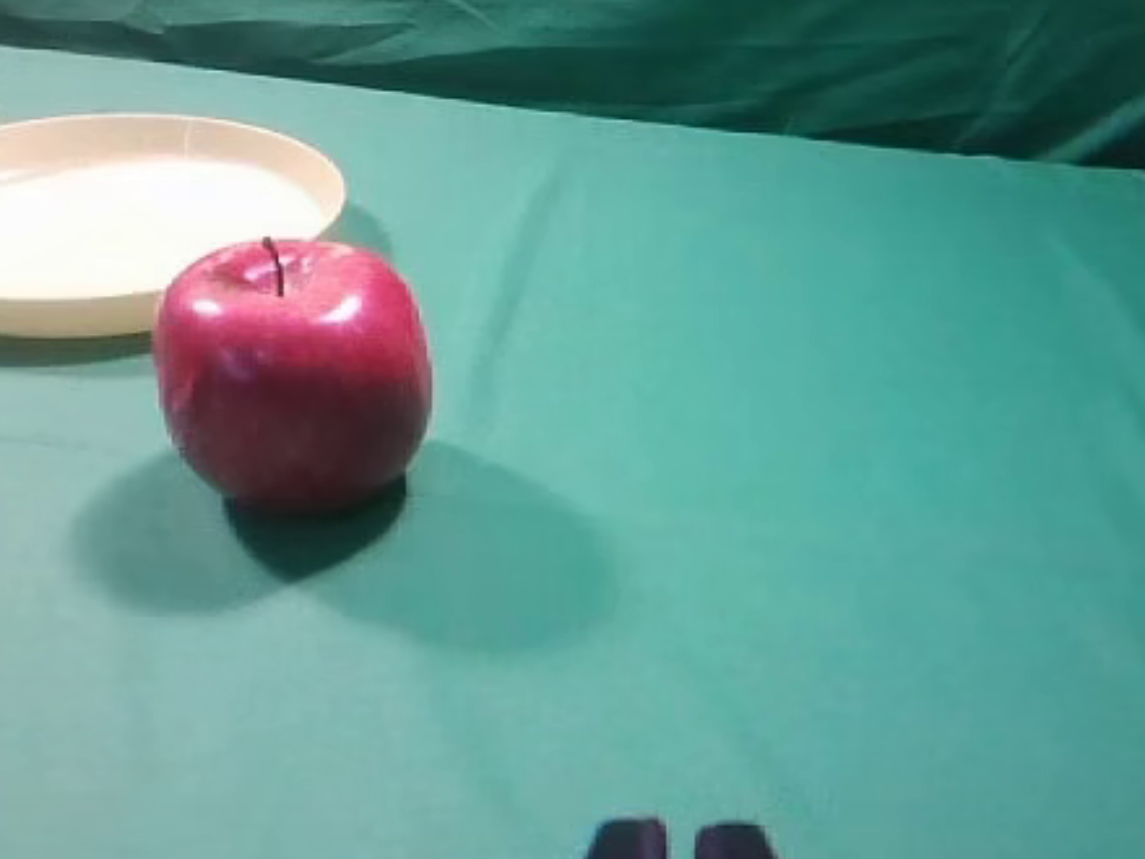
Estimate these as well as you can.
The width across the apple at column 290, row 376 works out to 7.2 centimetres.
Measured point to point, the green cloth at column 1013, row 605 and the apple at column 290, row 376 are 21.1 centimetres apart.
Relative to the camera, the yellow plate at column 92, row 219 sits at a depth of 53.1 centimetres.
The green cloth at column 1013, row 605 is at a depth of 37.2 centimetres.
